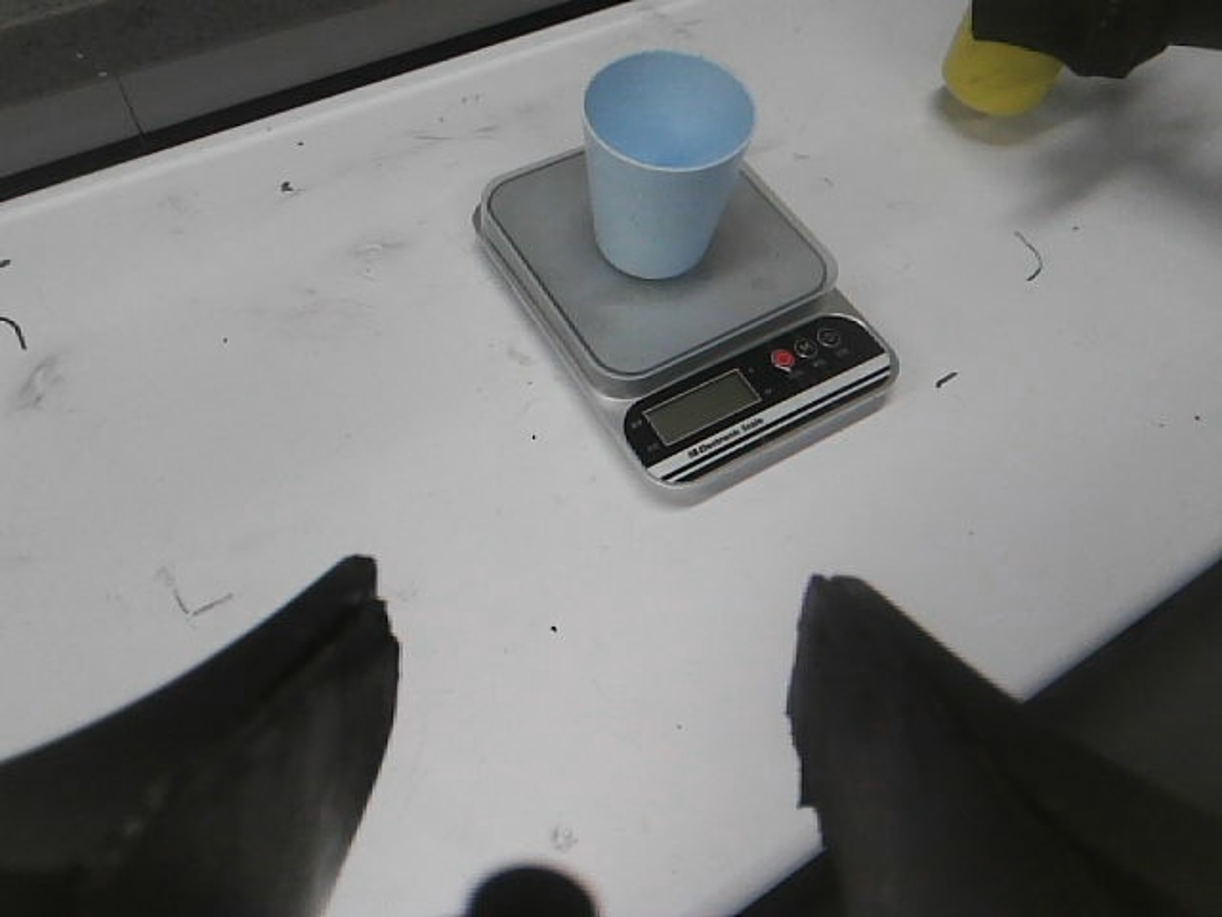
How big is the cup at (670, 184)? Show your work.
Physical size ≈ 9.9 cm
Edge pixels: (670, 52), (670, 276)
Size in the image = 276 - 52 = 224 px
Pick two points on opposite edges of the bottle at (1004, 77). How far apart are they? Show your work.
Physical size ≈ 6.0 cm
Edge pixels: (952, 48), (1041, 99)
Size in the image = √((1041 - 952)² + (99 - 48)²) = 103 px
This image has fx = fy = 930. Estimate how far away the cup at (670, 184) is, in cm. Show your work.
Distance from the camera = focal length · physical size / size in the image = 930 · 9.9 / 224 = 41.1 cm
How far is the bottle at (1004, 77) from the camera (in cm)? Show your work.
Distance from the camera = focal length · physical size / size in the image = 930 · 6.0 / 103 = 54.2 cm
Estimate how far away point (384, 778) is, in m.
0.359
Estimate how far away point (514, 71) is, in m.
0.599
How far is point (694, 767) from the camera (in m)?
0.369
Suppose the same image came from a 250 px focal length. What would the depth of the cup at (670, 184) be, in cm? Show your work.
Distance from the camera = focal length · physical size / size in the image = 250 · 9.9 / 224 = 11.0 cm
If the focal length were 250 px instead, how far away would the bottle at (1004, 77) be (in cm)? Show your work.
Distance from the camera = focal length · physical size / size in the image = 250 · 6.0 / 103 = 14.6 cm
